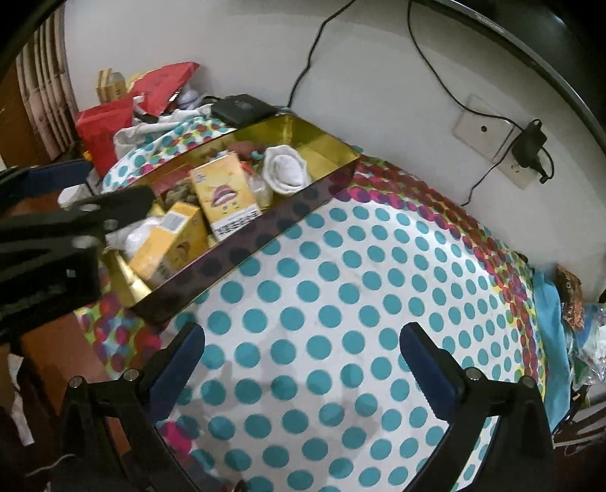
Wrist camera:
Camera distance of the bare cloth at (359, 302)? 24.1 cm
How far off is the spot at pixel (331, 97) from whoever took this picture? 35.5 cm
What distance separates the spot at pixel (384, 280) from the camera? 25.9 cm
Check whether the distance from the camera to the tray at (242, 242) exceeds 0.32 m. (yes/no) No
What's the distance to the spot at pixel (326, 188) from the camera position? 27.8 cm
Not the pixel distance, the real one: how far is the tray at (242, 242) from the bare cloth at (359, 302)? 13.6 cm
